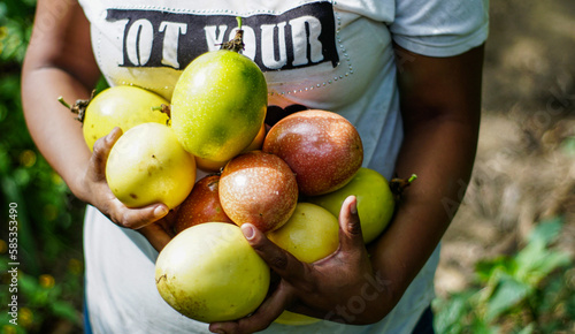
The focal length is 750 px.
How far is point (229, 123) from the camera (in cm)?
58.8
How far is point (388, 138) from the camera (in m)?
0.763
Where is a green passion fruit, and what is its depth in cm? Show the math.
Location: (219, 105)
Endpoints: (202, 158), (235, 51)
Span in pixels = √((235 - 202)² + (158 - 51)²) = 112 px
Actual span ≈ 8.8 cm
Distance = focal length · actual span / span in pixels = 750 · 8.8 / 112 = 58.9 cm
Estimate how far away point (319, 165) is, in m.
0.614
